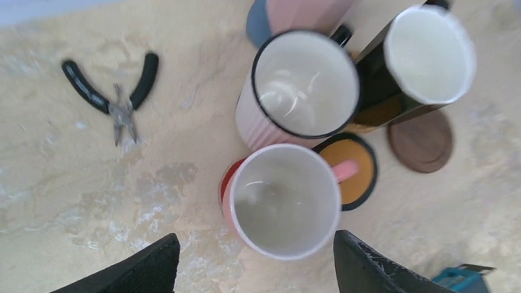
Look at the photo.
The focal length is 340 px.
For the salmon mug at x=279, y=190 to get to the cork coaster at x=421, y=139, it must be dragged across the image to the right.
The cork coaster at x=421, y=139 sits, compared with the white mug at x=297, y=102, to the right in the photo.
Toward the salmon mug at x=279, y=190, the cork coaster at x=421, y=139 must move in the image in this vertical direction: down.
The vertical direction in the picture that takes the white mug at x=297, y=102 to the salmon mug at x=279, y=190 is down.
